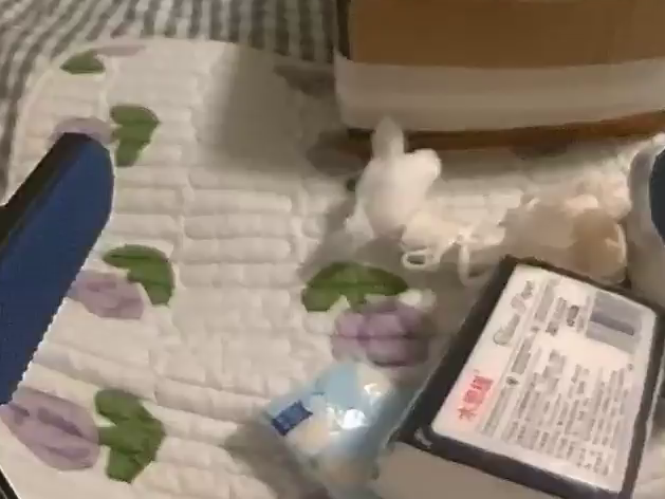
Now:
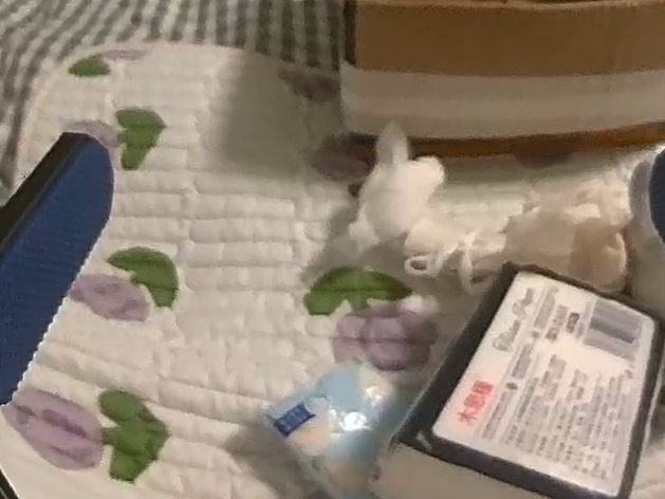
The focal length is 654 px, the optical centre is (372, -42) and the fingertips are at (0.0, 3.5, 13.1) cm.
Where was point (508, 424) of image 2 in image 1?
[509, 420]
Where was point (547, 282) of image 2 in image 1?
[546, 275]
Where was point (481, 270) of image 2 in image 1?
[479, 263]
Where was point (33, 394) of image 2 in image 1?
[29, 394]
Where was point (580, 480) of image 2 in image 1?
[582, 476]
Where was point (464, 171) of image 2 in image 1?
[461, 164]
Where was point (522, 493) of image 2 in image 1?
[523, 489]
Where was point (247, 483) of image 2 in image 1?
[246, 482]
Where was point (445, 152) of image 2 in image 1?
[441, 145]
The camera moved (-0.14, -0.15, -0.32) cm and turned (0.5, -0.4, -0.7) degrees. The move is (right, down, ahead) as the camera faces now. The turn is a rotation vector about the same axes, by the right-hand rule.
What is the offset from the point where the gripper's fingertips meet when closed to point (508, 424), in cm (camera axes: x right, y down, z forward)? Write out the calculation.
Match in image 1: (509, 420)
Lens distortion: too large to triangulate
Estimated depth ≈ 16.5 cm
Right of the camera ≈ 4.3 cm
Down from the camera ≈ 14.7 cm
Offset = (right, down, depth) − fingertips = (4.3, 14.7, 16.5) − (0.0, 3.5, 13.1) = (4.3, 11.2, 3.4) cm
Is that point where the fingertips would close? no
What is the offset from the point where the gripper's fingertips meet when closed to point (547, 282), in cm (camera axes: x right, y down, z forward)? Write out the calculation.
Match in image 1: (546, 275)
Lens distortion: too large to triangulate
Estimated depth ≈ 23.3 cm
Right of the camera ≈ 7.0 cm
Down from the camera ≈ 13.0 cm
Offset = (right, down, depth) − fingertips = (7.0, 13.0, 23.3) − (0.0, 3.5, 13.1) = (7.0, 9.5, 10.2) cm
Is that point where the fingertips would close? no
